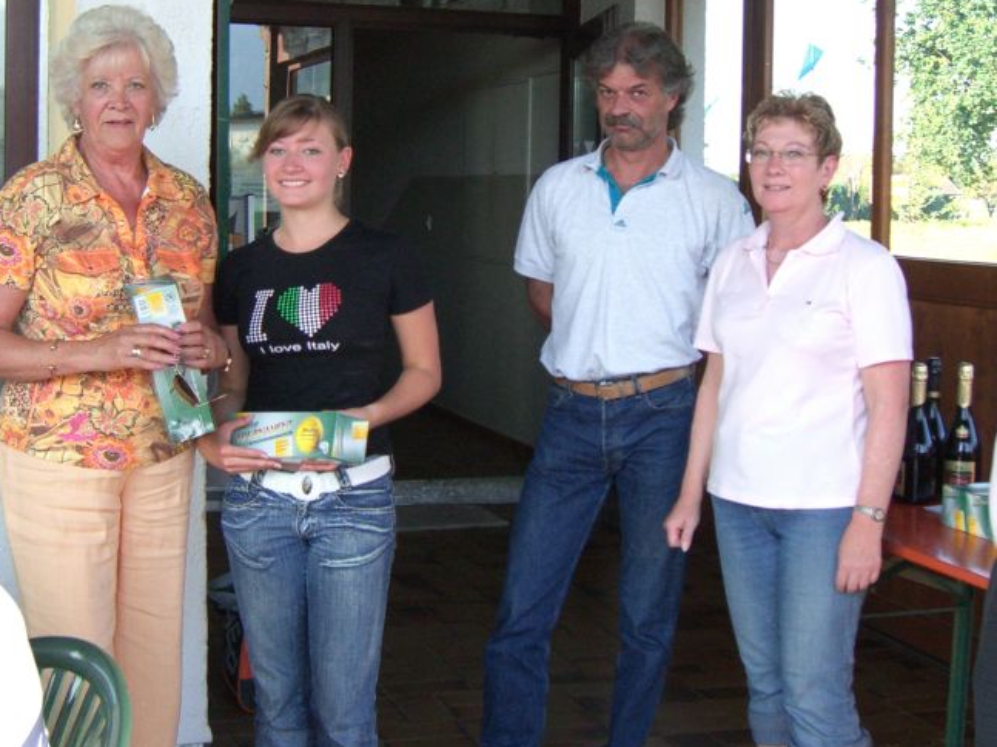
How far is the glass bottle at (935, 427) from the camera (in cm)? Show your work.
Endpoints: (929, 357), (940, 494)
Actual span: about 30.8 cm
Span in pixels = sqrt((940 - 929)^2 + (494 - 357)^2) = 137 px
Focal length: about 1660 px
Distance from the camera = focal length * actual span / span in pixels = 1660 * 30.8 / 137 = 373.2 cm
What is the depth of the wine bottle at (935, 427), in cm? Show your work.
Endpoints: (929, 357), (939, 494)
Actual span: about 30.8 cm
Span in pixels = sqrt((939 - 929)^2 + (494 - 357)^2) = 137 px
Distance from the camera = focal length * actual span / span in pixels = 1660 * 30.8 / 137 = 373.2 cm
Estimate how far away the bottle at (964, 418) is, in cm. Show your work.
Endpoints: (968, 362), (959, 486)
Actual span: about 27.6 cm
Span in pixels = sqrt((968 - 959)^2 + (486 - 362)^2) = 124 px
Distance from the camera = focal length * actual span / span in pixels = 1660 * 27.6 / 124 = 369.5 cm
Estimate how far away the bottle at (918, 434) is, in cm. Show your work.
Endpoints: (924, 362), (906, 504)
Actual span: about 31.5 cm
Span in pixels = sqrt((924 - 906)^2 + (504 - 362)^2) = 143 px
Distance from the camera = focal length * actual span / span in pixels = 1660 * 31.5 / 143 = 365.7 cm
